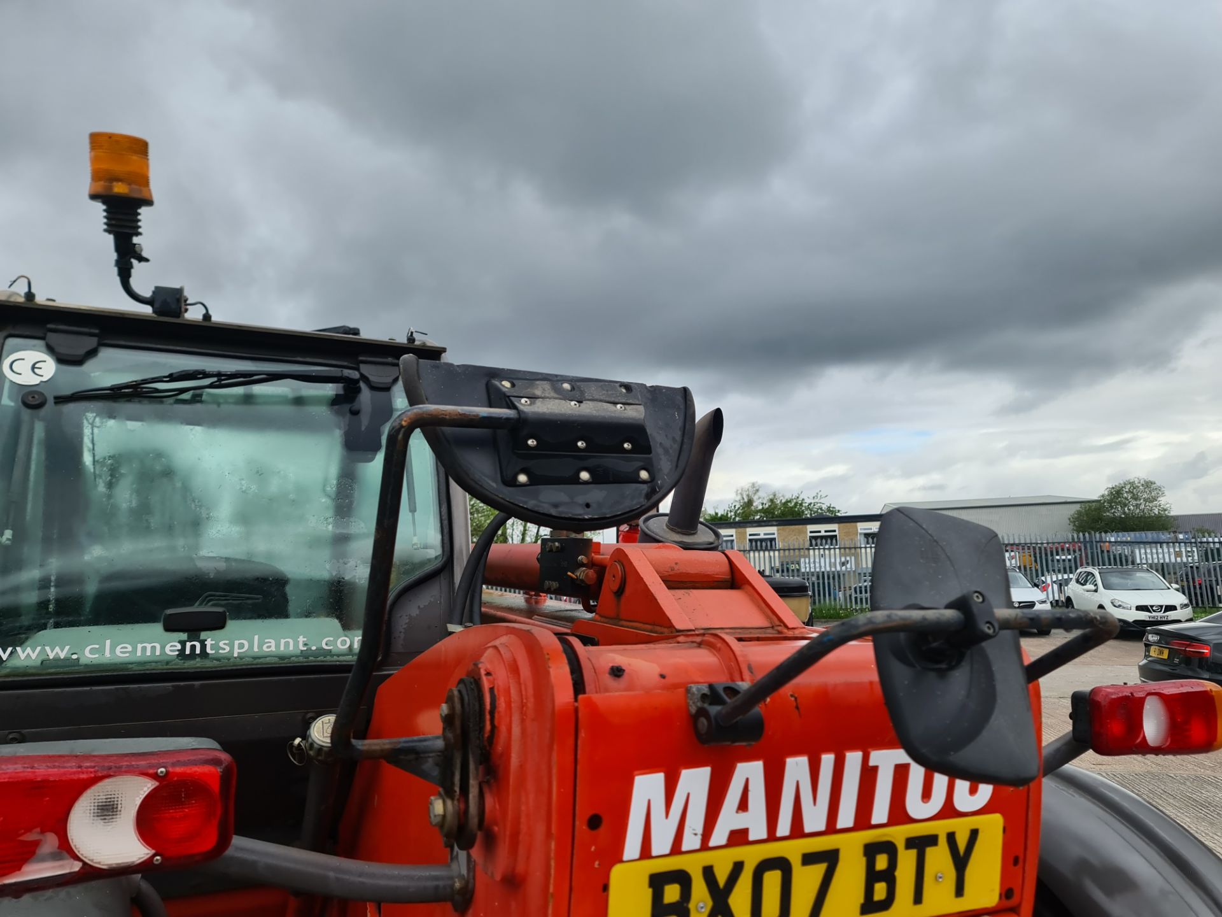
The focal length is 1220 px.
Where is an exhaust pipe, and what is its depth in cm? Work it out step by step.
Pixel: (690, 494)
Opposite edges: (674, 543), (718, 407)
Apparent span = sqrt((718 - 674)^2 + (543 - 407)^2) = 143 px
Physical span: about 25.6 cm
Depth = focal length * physical span / apparent span = 1220 * 25.6 / 143 = 218.4 cm
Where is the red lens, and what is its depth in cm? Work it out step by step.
Pixel: (180, 818)
Opposite edges: (137, 831), (220, 803)
Apparent span = sqrt((220 - 137)^2 + (831 - 803)^2) = 88 px
Physical span: about 9.4 cm
Depth = focal length * physical span / apparent span = 1220 * 9.4 / 88 = 130.3 cm
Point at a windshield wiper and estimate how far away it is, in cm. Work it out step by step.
Pixel: (210, 382)
Opposite edges: (54, 398), (357, 372)
Apparent span = sqrt((357 - 54)^2 + (398 - 372)^2) = 304 px
Physical span: about 57.9 cm
Depth = focal length * physical span / apparent span = 1220 * 57.9 / 304 = 232.4 cm
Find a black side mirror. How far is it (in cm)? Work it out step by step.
Pixel: (953, 669)
Opposite edges: (916, 510), (985, 781)
Apparent span = sqrt((985 - 916)^2 + (781 - 510)^2) = 280 px
Physical span: about 29.4 cm
Depth = focal length * physical span / apparent span = 1220 * 29.4 / 280 = 128.1 cm
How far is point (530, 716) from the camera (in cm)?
143.9
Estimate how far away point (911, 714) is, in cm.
125.4
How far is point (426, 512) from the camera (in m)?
2.486
